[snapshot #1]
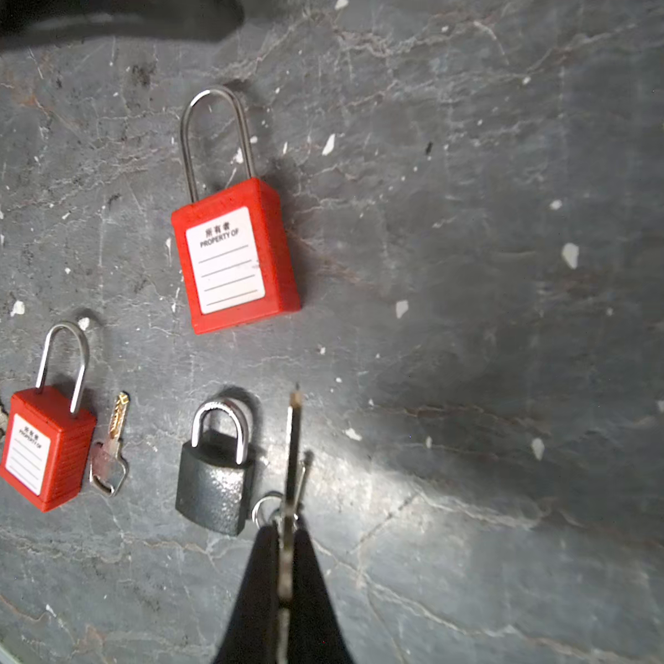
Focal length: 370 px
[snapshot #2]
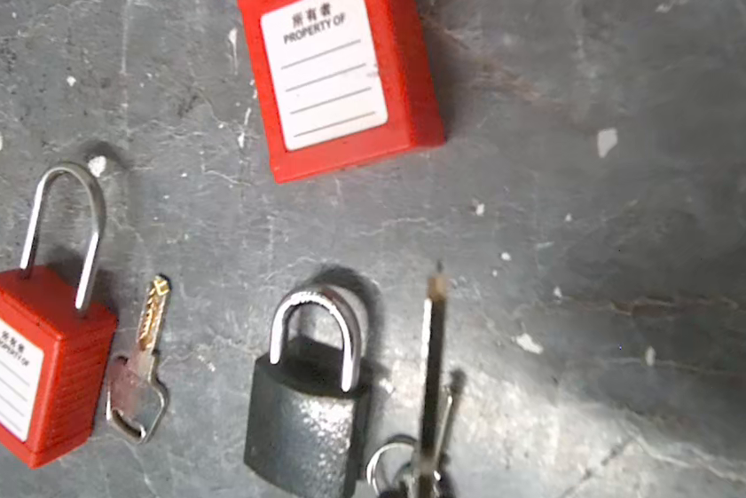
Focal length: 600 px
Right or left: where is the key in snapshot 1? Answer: left
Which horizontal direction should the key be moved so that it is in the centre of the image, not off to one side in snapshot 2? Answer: right
